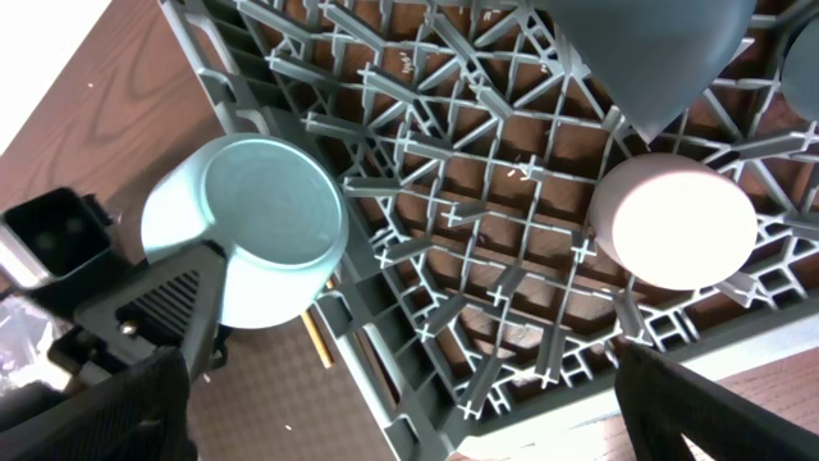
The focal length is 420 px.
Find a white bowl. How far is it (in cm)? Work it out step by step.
Pixel: (248, 197)
Opposite edges: (179, 166), (321, 287)
Apparent size = √((321 − 179)² + (287 − 166)²) = 187 px
True size ≈ 9.8 cm
Distance = focal length × true size / apparent size = 420 × 9.8 / 187 = 22.0 cm
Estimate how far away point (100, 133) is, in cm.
50.4
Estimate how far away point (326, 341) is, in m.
0.397
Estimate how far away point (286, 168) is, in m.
0.243
